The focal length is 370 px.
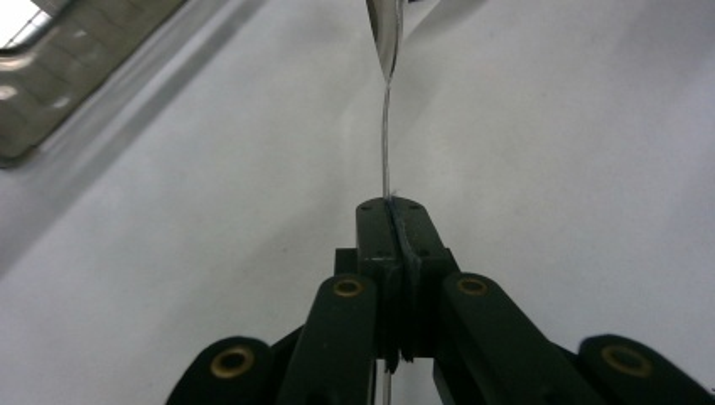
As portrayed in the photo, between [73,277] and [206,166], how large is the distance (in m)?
0.060

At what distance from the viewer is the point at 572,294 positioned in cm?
12.6

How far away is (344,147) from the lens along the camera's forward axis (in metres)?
0.138

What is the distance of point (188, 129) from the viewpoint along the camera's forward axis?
140 millimetres

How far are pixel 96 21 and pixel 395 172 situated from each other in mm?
115

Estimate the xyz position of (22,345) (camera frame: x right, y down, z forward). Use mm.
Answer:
(-113, 48, 122)

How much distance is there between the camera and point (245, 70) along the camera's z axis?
0.478 feet

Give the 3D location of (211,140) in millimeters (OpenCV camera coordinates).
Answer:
(-56, -24, 139)

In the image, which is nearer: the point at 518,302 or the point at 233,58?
the point at 518,302

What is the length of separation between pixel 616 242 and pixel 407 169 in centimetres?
7.9

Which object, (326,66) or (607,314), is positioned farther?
(326,66)

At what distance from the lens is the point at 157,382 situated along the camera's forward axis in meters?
0.120

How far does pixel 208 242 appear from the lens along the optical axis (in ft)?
0.428

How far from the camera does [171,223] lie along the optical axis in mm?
132

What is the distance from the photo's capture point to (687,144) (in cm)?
13.9

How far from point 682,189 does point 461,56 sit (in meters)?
0.096

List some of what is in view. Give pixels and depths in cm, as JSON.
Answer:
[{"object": "thin spoon handle", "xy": [387, 144], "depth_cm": 13.9}]
